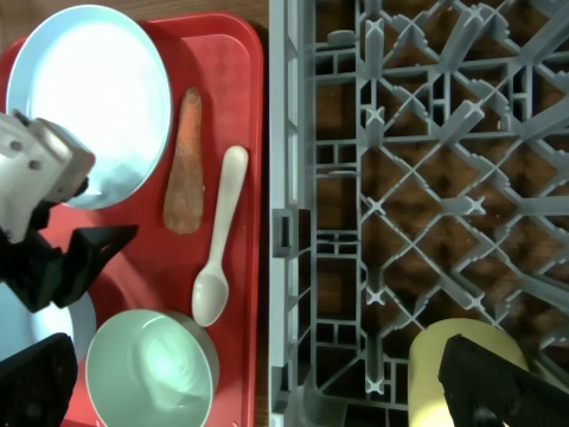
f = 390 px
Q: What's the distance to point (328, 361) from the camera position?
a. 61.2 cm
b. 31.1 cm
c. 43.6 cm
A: b
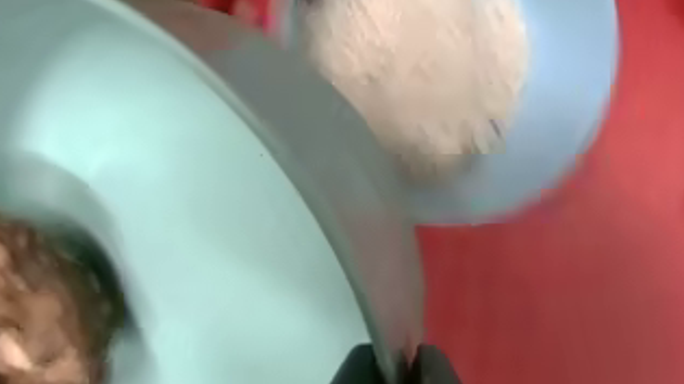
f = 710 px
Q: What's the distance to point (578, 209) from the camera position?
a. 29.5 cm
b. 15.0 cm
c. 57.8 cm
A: a
